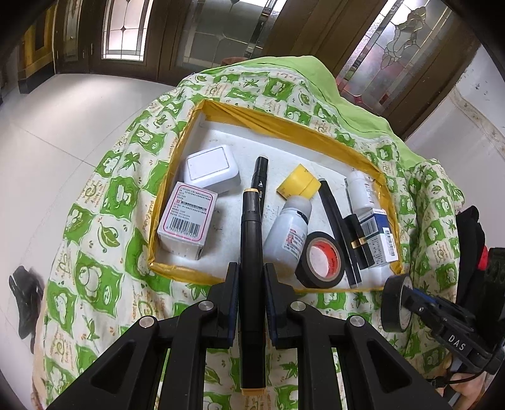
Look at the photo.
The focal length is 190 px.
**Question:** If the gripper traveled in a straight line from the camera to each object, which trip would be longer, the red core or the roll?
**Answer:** The red core

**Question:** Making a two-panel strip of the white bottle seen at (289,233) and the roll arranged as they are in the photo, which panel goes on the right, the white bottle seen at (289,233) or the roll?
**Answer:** The roll

